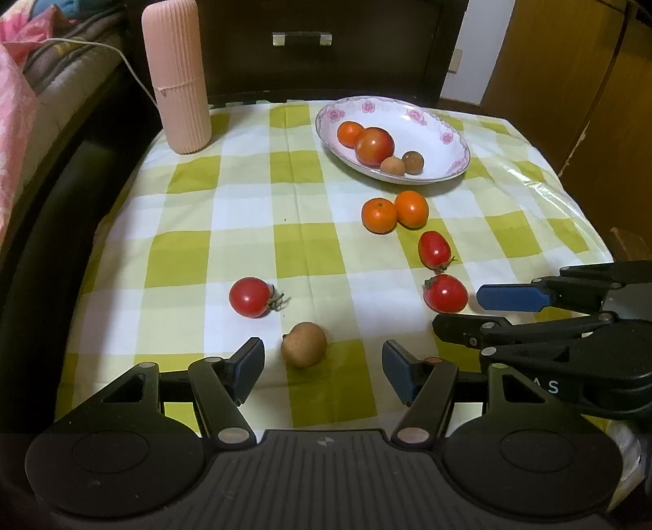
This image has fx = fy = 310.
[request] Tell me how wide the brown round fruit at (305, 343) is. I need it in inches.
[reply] 1.2 in
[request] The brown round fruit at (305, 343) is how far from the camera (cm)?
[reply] 18.8 cm
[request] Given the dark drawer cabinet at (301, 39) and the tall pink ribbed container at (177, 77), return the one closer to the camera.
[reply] The tall pink ribbed container
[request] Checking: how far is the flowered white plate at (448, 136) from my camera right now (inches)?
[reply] 13.5 in
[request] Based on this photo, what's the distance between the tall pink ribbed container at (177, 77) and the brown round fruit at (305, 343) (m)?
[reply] 0.284 m
